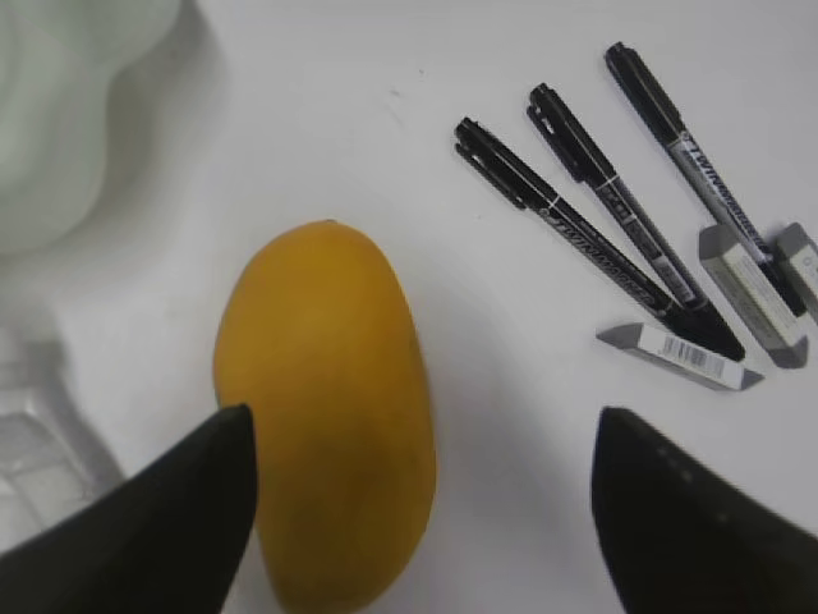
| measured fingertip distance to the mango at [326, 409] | 6.7 cm. |
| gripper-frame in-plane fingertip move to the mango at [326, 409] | 2.7 cm left; 2.3 cm down. |
